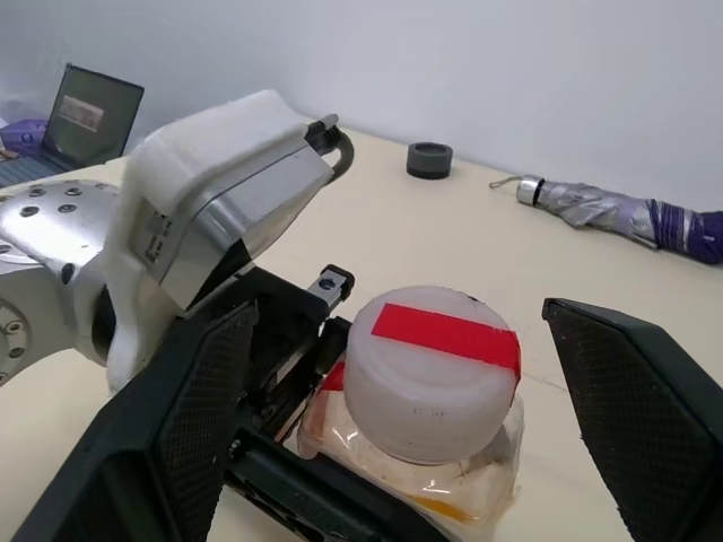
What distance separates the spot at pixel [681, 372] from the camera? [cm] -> 6.7 centimetres
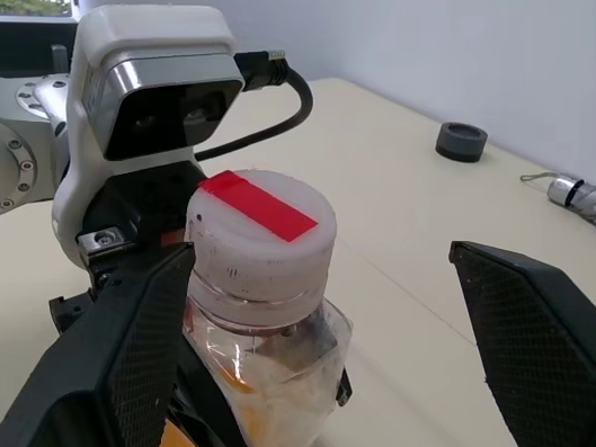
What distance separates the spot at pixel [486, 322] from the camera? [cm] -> 9.1 centimetres
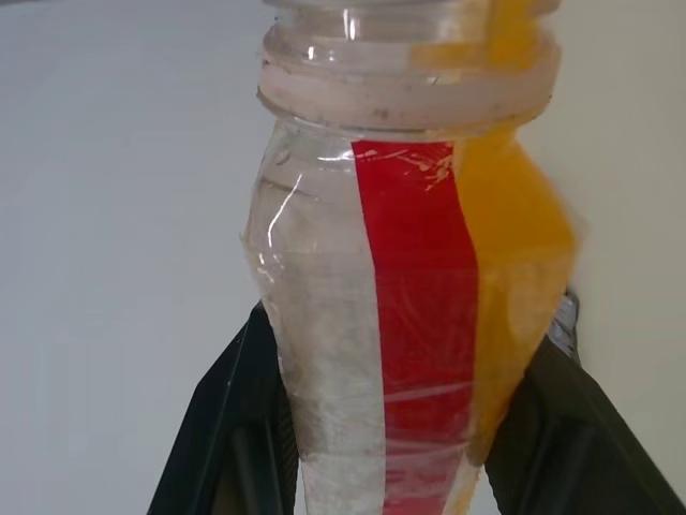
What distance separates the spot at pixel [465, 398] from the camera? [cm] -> 6.7 centimetres
